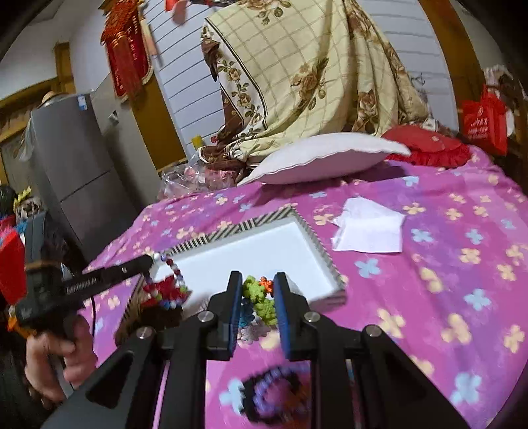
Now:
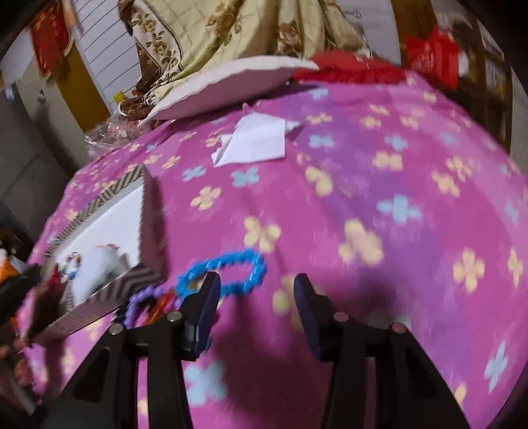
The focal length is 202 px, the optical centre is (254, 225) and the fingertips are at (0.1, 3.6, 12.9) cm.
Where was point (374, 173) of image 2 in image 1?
[462, 268]
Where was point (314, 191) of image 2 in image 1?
[426, 287]
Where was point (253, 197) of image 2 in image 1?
[377, 287]
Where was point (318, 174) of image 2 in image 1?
[432, 275]
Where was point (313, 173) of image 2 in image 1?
[428, 273]
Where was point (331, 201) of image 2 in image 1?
[438, 296]
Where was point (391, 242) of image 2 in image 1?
[472, 325]
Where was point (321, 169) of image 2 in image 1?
[431, 269]
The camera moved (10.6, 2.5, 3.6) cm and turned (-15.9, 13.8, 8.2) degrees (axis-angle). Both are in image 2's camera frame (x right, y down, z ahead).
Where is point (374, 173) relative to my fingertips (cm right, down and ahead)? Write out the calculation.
Same point in image 1: (462, 268)
Lens distortion: too large to triangulate
Depth ≈ 18.9 cm
Right of the camera ≈ 13.2 cm
Down from the camera ≈ -5.7 cm
From the fingertips = (right, down, depth) - fingertips = (13.2, -5.7, 18.9) - (0.1, 3.6, 12.9) = (13.1, -9.3, 6.0) cm
Between the fingers? no
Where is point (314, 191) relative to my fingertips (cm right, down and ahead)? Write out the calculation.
Same point in image 1: (426, 287)
Lens distortion: too large to triangulate
Depth ≈ 18.5 cm
Right of the camera ≈ 5.7 cm
Down from the camera ≈ -3.2 cm
From the fingertips = (right, down, depth) - fingertips = (5.7, -3.2, 18.5) - (0.1, 3.6, 12.9) = (5.6, -6.8, 5.6) cm
Between the fingers? no
